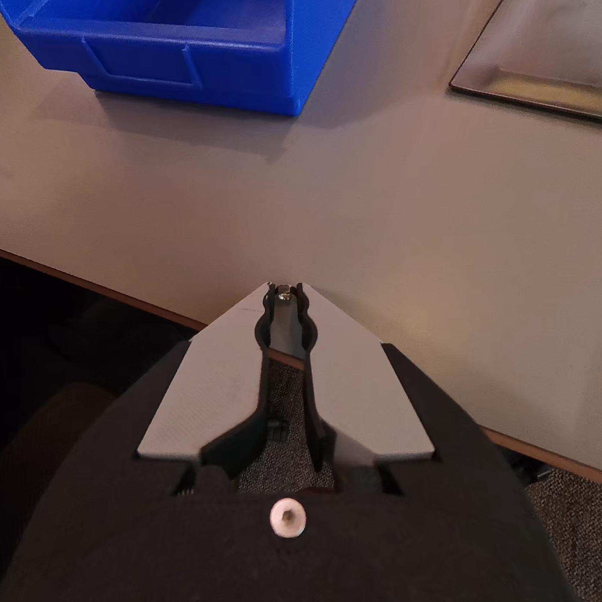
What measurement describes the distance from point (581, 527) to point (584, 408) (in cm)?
93.5

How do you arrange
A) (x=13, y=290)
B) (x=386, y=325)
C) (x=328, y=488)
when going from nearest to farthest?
(x=386, y=325), (x=13, y=290), (x=328, y=488)

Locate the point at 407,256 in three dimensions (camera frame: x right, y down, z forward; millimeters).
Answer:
(56, -23, 162)

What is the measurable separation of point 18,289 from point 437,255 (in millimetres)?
493

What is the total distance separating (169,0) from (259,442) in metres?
0.401

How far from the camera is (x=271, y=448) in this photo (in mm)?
834

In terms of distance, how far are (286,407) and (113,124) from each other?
0.794 meters

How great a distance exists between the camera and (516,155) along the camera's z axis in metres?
0.180

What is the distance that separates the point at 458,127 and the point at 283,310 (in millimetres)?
157

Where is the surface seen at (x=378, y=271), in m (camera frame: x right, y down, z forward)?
(0.040, -0.015, 0.159)

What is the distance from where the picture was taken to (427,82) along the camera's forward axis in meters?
0.211

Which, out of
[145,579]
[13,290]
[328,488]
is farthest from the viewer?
[328,488]

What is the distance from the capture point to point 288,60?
163 mm

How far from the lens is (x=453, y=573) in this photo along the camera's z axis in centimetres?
4.3

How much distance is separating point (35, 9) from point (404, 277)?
30.8 centimetres

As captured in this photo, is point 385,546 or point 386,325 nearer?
point 385,546

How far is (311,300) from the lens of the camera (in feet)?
0.388

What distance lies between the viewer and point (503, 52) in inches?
8.17

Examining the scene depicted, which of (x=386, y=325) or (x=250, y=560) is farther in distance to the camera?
(x=386, y=325)

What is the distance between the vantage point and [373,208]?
176mm

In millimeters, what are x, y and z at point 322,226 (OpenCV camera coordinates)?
(12, -42, 174)

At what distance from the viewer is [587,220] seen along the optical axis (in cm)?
15.9

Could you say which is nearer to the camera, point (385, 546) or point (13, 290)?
point (385, 546)
